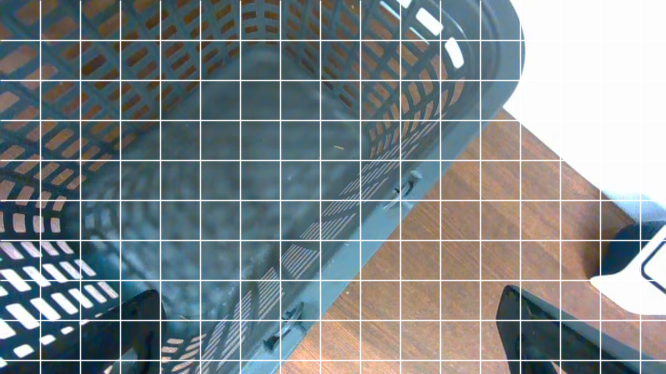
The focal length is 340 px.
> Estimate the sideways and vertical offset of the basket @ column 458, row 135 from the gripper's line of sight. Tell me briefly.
Translate 7.5 centimetres right and 1.1 centimetres up.
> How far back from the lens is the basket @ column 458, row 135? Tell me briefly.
About 20.4 centimetres from the camera.
